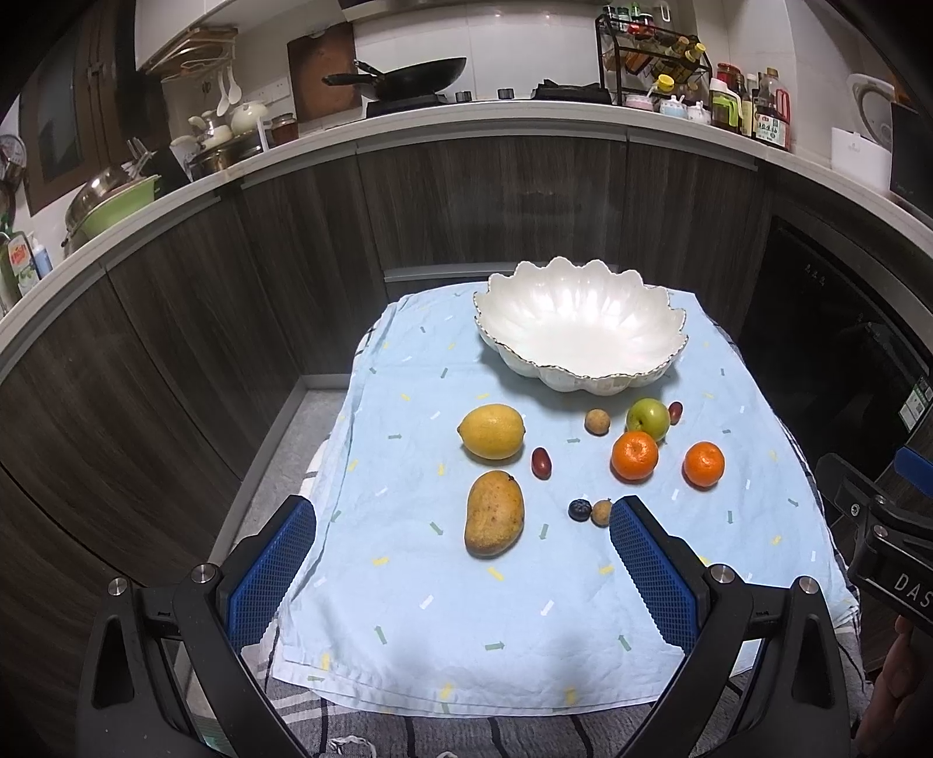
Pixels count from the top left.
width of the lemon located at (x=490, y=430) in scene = 5.9 cm
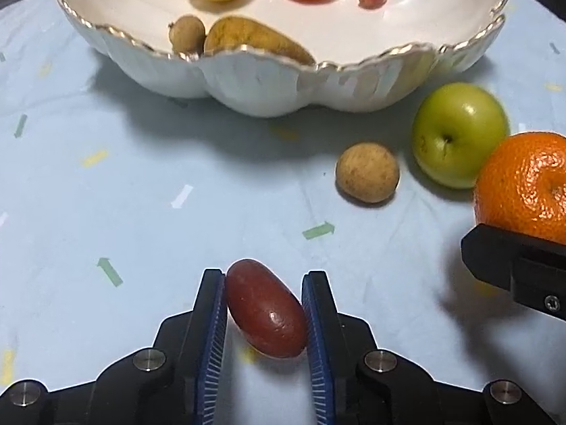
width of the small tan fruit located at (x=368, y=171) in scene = 2.7 cm
